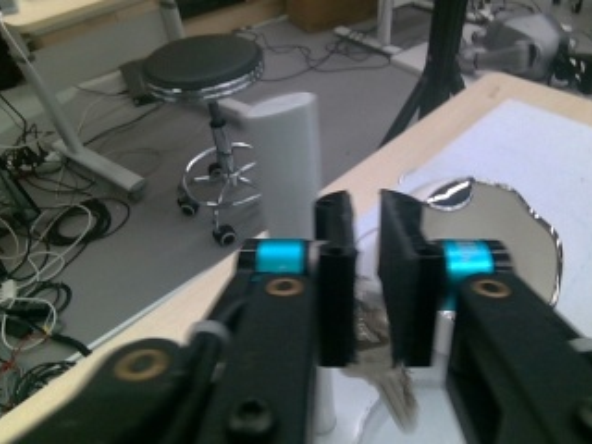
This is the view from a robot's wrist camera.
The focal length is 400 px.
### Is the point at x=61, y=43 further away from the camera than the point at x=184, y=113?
no

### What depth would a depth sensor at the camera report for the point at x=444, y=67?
133cm

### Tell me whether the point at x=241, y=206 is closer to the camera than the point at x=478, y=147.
no

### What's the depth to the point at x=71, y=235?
140cm

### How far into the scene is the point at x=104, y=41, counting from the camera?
158cm

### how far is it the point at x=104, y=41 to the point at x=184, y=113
43cm

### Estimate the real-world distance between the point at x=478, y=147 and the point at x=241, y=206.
100cm

